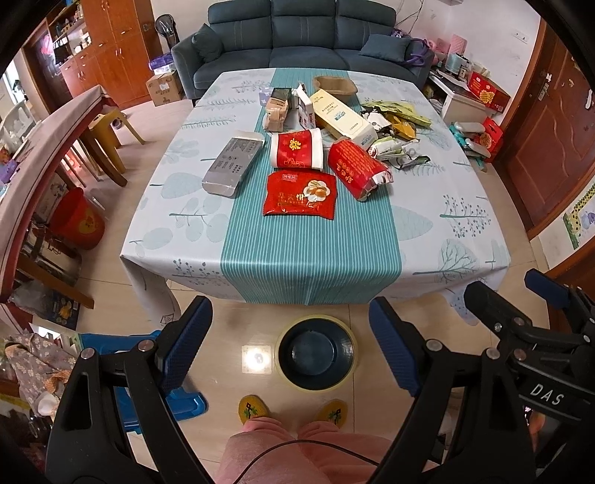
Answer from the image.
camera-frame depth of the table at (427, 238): 29.3 centimeters.
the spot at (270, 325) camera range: 86.7 centimeters.
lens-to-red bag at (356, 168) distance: 30.4 centimeters.
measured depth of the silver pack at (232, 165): 33.5 centimeters.
